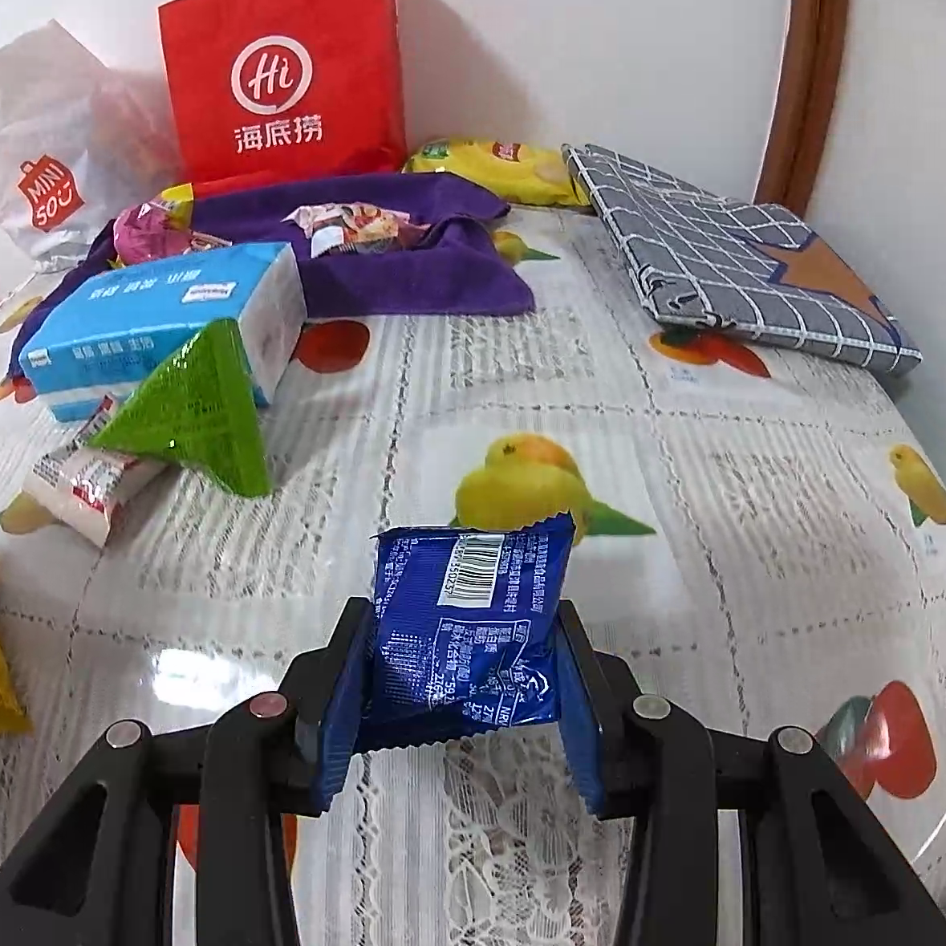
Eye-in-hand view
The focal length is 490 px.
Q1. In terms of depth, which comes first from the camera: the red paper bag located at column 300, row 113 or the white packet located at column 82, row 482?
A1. The white packet

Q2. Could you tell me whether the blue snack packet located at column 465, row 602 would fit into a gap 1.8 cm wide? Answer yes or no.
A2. No

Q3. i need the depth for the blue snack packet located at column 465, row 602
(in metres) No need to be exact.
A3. 0.11 m

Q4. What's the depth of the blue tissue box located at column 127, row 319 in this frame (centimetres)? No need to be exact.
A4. 19 cm

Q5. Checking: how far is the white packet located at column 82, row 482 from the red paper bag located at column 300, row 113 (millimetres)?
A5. 387 mm

